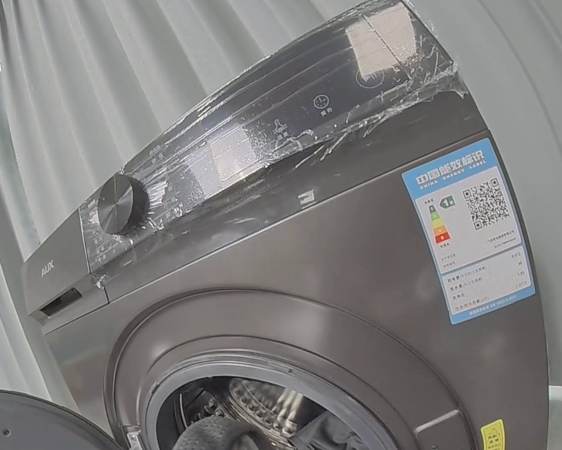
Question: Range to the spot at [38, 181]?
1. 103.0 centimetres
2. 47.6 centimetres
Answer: 1

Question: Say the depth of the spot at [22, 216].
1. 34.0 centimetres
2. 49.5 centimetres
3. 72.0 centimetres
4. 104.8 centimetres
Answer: 4

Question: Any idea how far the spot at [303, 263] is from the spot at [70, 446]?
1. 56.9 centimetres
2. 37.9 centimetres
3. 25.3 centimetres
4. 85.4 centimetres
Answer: 2

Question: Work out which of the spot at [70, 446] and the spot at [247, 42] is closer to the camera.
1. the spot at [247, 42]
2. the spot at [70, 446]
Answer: 2

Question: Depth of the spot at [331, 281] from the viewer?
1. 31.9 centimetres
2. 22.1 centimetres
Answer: 2

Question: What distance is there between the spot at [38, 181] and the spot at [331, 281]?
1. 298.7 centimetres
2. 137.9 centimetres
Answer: 2

